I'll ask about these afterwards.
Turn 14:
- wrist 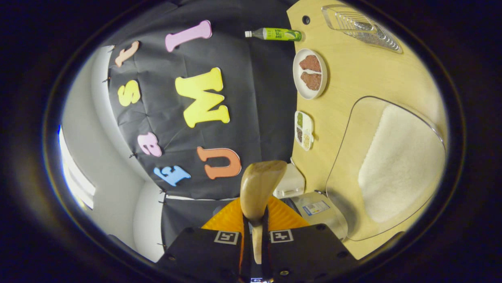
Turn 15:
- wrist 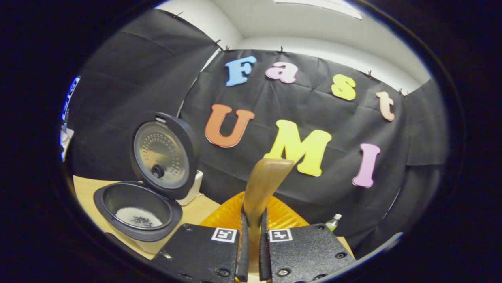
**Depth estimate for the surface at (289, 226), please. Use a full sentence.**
The distance from the camera to the surface at (289, 226) comes out to 2.9 inches.

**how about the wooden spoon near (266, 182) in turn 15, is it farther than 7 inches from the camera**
no

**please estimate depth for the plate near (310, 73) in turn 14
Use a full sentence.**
In camera coordinates, the plate near (310, 73) in turn 14 has a depth of 13.9 inches.

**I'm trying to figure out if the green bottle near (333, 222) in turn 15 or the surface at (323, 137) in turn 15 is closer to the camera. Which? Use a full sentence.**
The green bottle near (333, 222) in turn 15 and the surface at (323, 137) in turn 15 differ in depth, and the closer of them is the green bottle near (333, 222) in turn 15.

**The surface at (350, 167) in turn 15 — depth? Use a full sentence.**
From the look of it, the surface at (350, 167) in turn 15 is 23.6 inches from the camera.

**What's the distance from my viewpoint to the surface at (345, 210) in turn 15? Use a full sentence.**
The z-distance from the camera to the surface at (345, 210) in turn 15 is 20.8 inches.

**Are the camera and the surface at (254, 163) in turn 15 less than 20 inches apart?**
no

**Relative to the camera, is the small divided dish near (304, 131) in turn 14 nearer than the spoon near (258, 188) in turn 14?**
no

